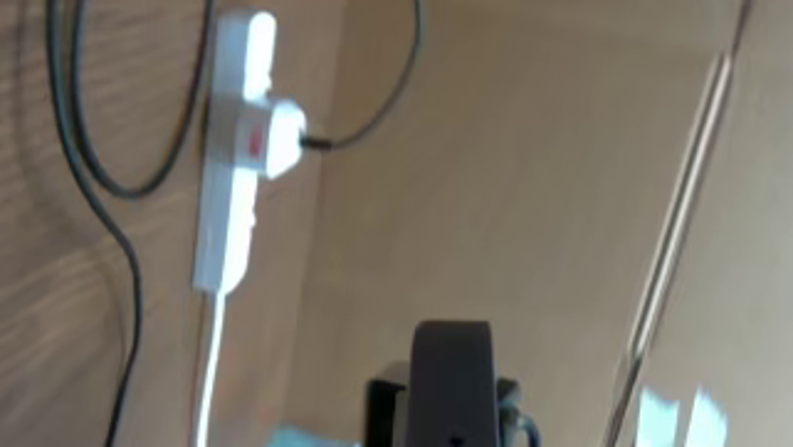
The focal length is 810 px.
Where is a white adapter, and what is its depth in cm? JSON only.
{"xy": [253, 124], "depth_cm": 54.4}
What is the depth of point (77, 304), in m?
0.426
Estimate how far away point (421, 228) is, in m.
0.988
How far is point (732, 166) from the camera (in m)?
0.930
